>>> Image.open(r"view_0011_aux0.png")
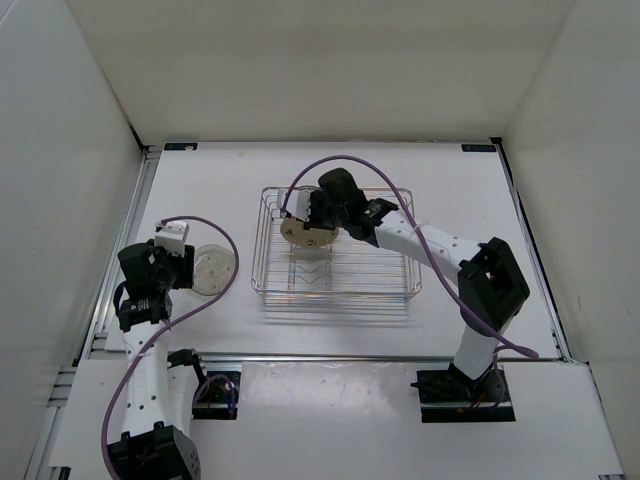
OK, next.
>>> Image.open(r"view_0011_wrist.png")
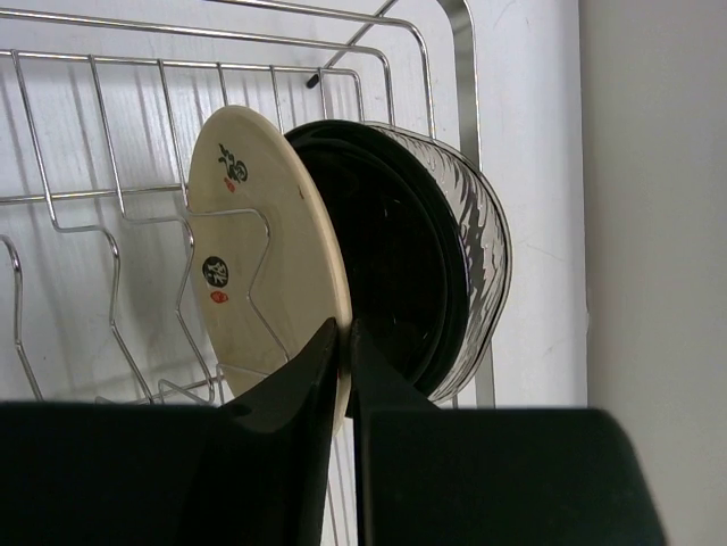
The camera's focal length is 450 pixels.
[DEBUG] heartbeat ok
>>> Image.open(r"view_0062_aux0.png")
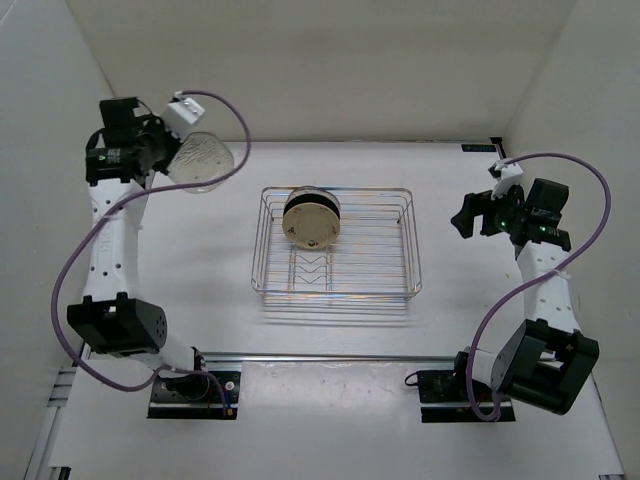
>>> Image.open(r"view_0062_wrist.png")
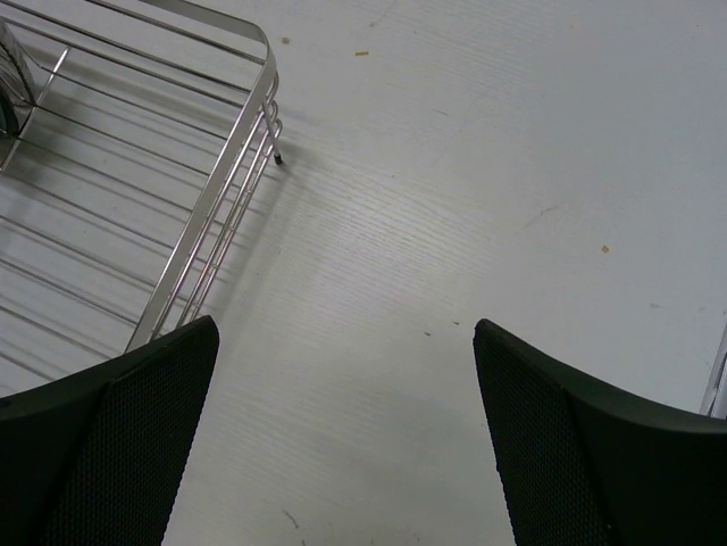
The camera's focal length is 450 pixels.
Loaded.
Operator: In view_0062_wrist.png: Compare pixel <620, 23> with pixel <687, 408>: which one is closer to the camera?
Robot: Pixel <687, 408>
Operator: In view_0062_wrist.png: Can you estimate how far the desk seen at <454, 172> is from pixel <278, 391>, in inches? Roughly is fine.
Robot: 8in
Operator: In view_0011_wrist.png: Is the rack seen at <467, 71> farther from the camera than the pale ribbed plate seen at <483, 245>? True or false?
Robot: True
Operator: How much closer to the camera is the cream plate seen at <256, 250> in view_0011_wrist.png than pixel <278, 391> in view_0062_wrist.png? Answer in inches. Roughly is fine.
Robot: 6in
